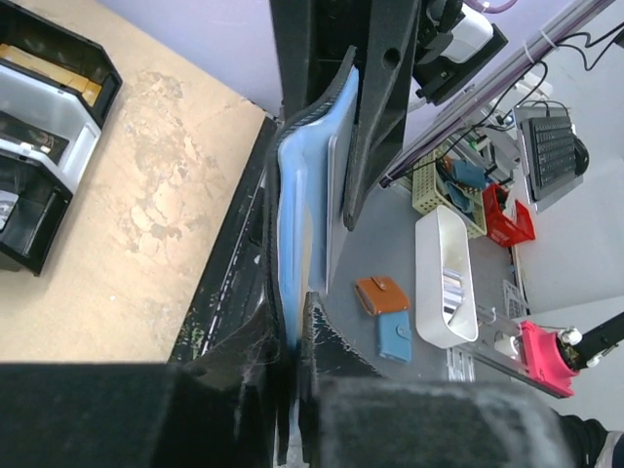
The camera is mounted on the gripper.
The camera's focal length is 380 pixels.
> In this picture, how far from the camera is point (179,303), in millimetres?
542 mm
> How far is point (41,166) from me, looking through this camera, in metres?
0.45 m
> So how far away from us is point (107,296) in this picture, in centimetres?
49 cm
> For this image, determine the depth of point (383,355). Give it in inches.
27 in
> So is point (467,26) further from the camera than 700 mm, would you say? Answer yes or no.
no
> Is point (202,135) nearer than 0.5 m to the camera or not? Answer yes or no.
no
